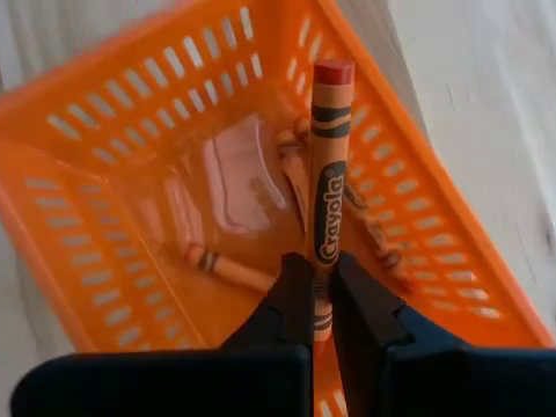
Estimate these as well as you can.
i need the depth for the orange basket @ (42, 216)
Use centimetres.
11.5 centimetres.

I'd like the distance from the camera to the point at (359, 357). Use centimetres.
7.2 centimetres.

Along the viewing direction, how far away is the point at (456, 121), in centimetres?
16.7 centimetres.

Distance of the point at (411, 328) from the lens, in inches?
2.5 inches.

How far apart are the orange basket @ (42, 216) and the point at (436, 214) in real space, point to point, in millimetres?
120 millimetres.

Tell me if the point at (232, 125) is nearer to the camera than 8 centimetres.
No.

